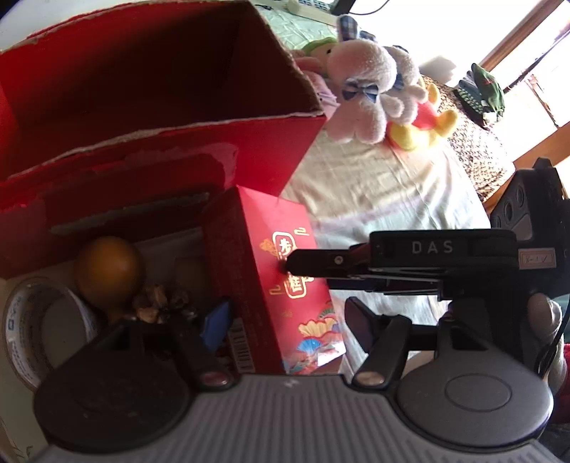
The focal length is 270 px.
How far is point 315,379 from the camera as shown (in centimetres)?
6.1

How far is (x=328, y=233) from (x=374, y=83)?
0.565 feet

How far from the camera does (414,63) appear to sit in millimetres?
270

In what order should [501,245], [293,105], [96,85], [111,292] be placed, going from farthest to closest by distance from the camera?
[96,85] → [293,105] → [111,292] → [501,245]

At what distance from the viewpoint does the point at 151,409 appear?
4.4 cm

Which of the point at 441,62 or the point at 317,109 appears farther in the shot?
the point at 441,62

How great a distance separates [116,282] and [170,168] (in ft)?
0.283

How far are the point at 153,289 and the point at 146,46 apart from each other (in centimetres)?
24.2

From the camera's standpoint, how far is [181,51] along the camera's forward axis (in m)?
0.218

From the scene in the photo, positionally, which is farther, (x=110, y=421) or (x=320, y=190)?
(x=320, y=190)

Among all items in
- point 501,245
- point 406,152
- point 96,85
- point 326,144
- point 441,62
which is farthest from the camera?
point 441,62

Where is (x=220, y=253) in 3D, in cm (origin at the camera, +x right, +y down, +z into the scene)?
(-4.8, 1.1, 17.1)

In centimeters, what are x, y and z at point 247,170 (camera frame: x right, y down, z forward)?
(-3.0, -4.3, 16.5)

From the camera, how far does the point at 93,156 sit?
0.300 ft

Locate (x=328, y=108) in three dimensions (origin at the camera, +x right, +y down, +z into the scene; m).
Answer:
(0.032, -0.117, 0.220)

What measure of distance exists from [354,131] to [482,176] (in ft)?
3.062

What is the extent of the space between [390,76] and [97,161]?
11.01 inches

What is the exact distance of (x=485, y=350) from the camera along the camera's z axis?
64mm

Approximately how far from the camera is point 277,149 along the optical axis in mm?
156

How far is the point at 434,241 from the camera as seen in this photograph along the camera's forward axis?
4.36 inches

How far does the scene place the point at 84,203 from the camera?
0.116 metres

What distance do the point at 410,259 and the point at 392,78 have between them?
0.757ft
